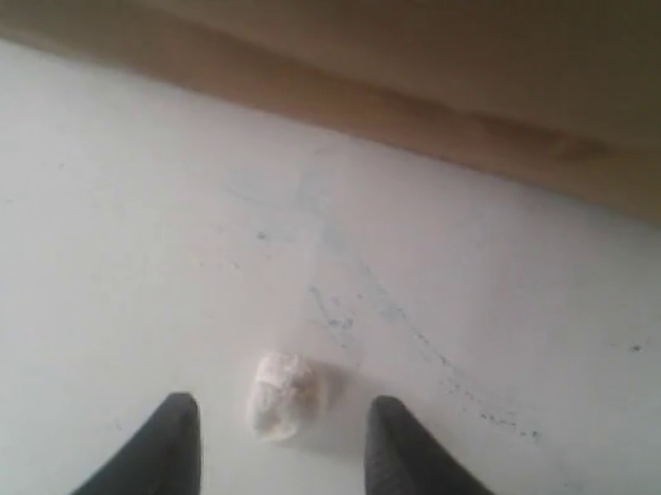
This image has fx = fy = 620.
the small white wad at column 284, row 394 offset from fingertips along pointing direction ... 3 cm
